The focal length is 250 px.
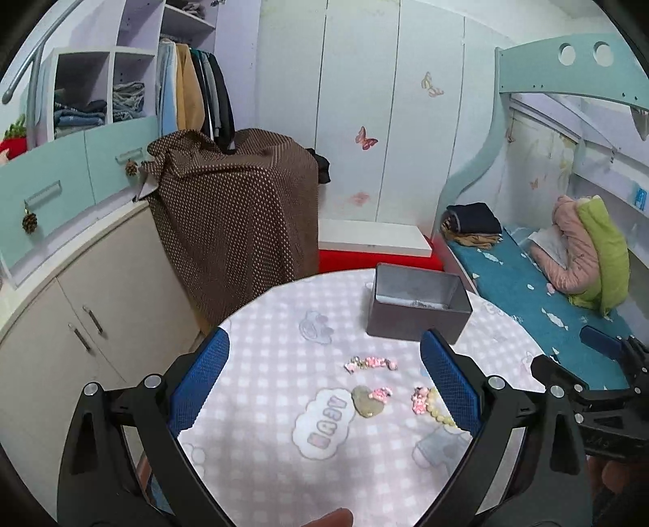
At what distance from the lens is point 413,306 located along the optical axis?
0.304 meters

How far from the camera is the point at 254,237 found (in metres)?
0.700

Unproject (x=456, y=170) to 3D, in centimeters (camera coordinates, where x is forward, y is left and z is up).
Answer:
(126.3, -78.1, 53.8)

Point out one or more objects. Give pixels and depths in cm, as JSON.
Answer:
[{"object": "heart pendant", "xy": [367, 403], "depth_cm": 25.4}]

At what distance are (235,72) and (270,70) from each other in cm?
19.1

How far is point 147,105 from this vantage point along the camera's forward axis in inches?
25.41

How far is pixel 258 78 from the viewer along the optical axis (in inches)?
41.51

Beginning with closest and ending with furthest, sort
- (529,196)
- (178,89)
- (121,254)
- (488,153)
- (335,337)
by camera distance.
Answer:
1. (335,337)
2. (121,254)
3. (178,89)
4. (488,153)
5. (529,196)

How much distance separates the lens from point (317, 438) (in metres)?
0.217

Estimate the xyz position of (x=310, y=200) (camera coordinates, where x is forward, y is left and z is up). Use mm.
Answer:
(993, 57, 248)

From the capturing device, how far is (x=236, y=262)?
2.546 ft

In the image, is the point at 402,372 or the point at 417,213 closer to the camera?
the point at 402,372

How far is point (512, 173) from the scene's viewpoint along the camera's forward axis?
1.197m

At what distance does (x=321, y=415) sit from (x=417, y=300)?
25.7 cm

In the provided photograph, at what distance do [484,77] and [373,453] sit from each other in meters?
1.704

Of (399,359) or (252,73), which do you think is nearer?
(399,359)

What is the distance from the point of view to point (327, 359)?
1.022 ft

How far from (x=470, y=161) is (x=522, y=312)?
927 mm
